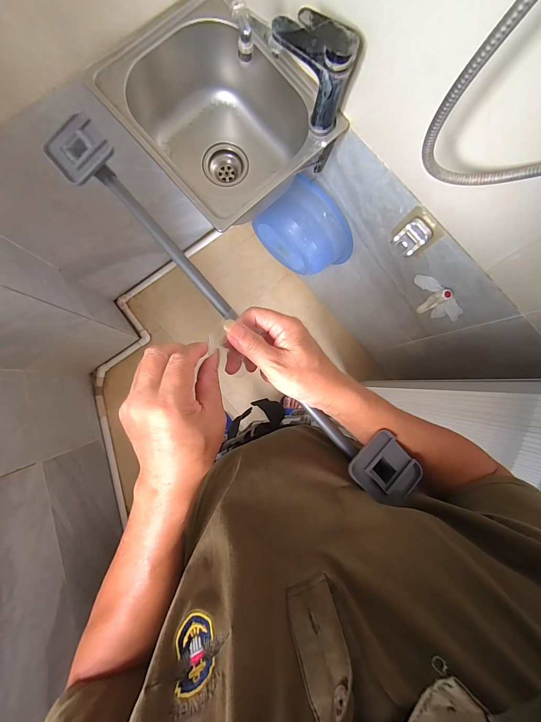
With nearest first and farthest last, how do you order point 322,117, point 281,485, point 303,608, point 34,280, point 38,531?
1. point 303,608
2. point 281,485
3. point 322,117
4. point 34,280
5. point 38,531

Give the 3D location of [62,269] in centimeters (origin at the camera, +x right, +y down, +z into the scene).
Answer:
(-65.9, -28.8, 96.4)

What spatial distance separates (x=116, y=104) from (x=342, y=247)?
606 mm

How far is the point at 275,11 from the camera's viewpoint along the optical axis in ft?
1.757

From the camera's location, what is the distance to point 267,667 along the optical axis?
178 mm

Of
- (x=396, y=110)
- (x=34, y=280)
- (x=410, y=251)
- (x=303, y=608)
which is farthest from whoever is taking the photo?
(x=34, y=280)

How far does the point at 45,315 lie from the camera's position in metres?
0.759

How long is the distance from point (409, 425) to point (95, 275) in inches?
45.96

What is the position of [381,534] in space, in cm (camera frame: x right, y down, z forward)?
(8.6, 13.4, 23.5)

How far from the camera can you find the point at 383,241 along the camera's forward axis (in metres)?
0.755

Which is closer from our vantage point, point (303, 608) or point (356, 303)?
point (303, 608)

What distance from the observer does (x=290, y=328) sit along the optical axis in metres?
0.298

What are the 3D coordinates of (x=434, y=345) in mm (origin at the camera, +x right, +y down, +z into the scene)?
(511, -48, 949)

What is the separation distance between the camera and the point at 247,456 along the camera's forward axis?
0.354 metres

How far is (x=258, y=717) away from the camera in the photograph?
0.160 metres

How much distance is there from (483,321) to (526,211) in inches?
10.94

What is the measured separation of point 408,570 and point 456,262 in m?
0.609

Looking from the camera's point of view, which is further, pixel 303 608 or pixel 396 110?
pixel 396 110

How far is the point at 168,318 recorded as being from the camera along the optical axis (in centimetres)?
137.2

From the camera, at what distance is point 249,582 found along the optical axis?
223mm

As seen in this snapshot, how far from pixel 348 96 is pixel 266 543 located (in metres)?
0.708

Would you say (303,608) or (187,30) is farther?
(187,30)

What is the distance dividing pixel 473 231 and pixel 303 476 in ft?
1.768
